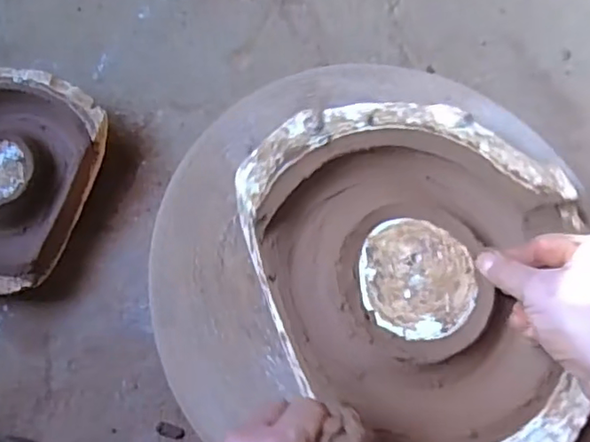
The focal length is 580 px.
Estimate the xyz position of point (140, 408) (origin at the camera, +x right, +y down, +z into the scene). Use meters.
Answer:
(-0.197, 0.234, 0.713)

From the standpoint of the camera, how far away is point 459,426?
1.424 feet

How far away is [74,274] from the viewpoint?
2.410ft

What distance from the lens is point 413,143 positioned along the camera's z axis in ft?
1.655

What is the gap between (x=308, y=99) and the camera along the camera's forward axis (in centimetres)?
54.3

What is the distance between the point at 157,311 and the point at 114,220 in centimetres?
33.1

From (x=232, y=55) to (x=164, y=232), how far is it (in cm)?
46.2

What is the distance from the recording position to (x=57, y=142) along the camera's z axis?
732mm

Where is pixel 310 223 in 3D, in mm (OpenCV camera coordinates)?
(9, 1, 475)

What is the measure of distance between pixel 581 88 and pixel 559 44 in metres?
0.077

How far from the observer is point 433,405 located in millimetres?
444

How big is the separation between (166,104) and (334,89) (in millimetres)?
363

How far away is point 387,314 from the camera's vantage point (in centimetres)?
45.1

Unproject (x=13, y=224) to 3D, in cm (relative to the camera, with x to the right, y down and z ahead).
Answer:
(-36.2, 0.5, 69.4)

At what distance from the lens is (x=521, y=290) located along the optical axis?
0.426 metres

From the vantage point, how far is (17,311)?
0.712m
